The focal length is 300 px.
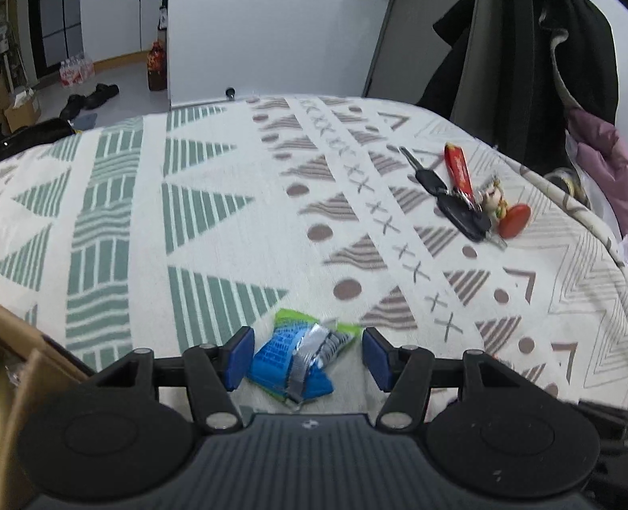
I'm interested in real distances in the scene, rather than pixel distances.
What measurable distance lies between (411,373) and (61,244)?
0.835ft

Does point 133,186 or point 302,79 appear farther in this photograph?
point 302,79

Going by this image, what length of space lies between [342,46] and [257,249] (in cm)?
131.6

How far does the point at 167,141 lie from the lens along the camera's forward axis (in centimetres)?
26.3

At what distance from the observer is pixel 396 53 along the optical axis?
1052 millimetres

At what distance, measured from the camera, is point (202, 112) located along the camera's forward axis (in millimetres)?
304

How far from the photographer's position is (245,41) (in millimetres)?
966

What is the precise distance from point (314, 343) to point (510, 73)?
54.3 cm

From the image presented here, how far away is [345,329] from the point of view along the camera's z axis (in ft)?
0.552

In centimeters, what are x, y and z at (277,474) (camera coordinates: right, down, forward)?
(-0.7, 4.0, 4.3)

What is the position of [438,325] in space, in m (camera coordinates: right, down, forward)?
(0.083, 0.047, 0.183)

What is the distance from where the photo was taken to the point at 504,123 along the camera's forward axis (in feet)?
1.333

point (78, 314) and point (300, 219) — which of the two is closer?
point (78, 314)

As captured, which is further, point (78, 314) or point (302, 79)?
point (302, 79)

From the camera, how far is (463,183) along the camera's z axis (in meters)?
0.271

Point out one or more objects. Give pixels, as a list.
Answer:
- cardboard box (28, 355)

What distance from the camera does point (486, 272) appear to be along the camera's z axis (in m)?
0.218

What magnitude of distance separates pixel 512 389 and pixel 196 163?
27.2 cm
